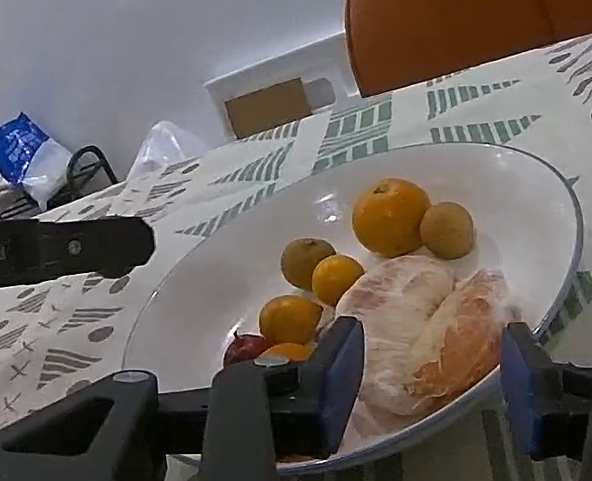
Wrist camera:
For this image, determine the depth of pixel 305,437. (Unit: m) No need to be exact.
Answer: roughly 0.10 metres
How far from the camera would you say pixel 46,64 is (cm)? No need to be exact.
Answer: roughly 195 centimetres
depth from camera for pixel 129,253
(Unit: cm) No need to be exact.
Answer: roughly 20 centimetres
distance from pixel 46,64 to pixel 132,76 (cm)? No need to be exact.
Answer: roughly 32 centimetres
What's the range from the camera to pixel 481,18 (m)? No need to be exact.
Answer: roughly 0.70 metres
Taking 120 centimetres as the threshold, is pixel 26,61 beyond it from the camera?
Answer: yes
